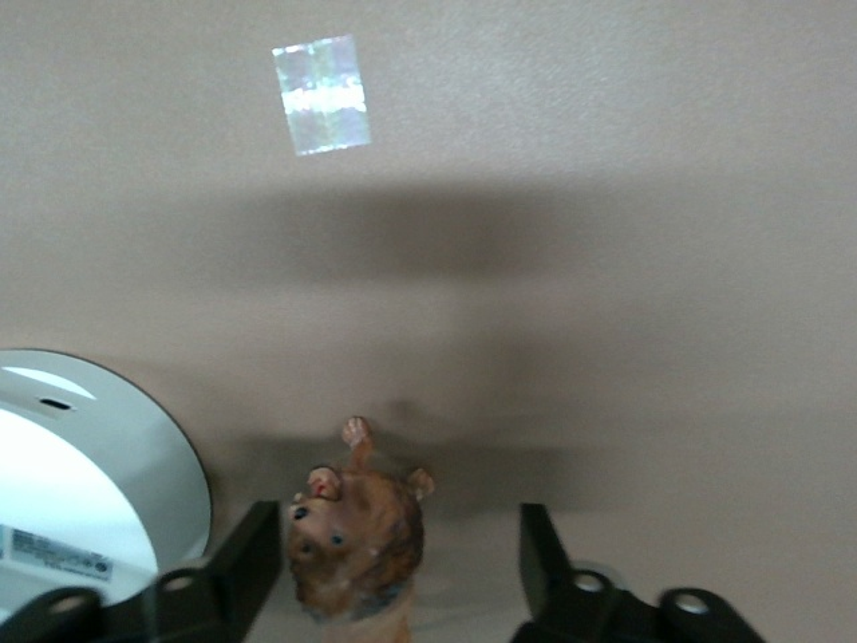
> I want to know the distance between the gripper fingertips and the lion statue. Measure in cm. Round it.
Approximately 4 cm
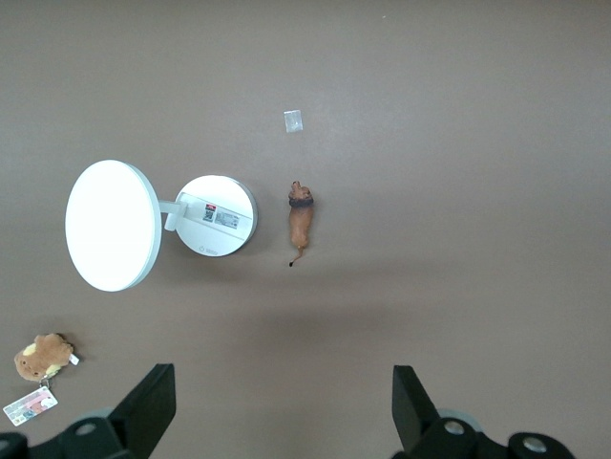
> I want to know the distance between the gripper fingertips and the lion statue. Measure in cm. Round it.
Approximately 35 cm
